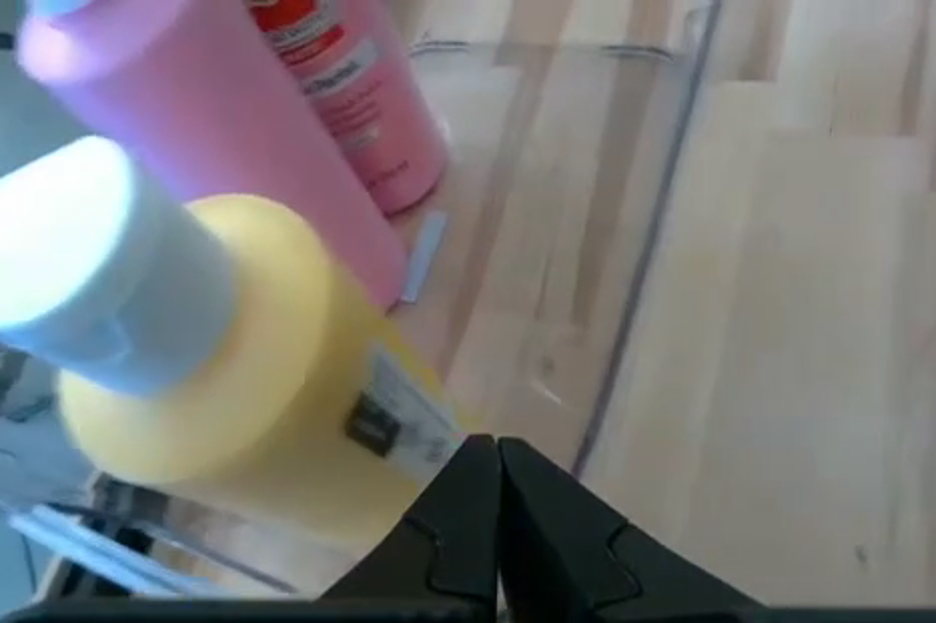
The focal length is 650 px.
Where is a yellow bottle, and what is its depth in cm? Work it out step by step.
Position in the image: (253, 401)
Endpoints: (84, 451), (319, 244)
Apparent size = √((319 − 84)² + (451 − 244)²) = 313 px
Real size ≈ 4.6 cm
Depth = focal length × real size / apparent size = 650 × 4.6 / 313 = 9.6 cm
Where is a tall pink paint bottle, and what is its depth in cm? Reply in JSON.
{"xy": [163, 69], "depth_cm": 14.0}
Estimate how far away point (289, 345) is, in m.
0.093
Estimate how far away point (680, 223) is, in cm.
23.2
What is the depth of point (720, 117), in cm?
24.3
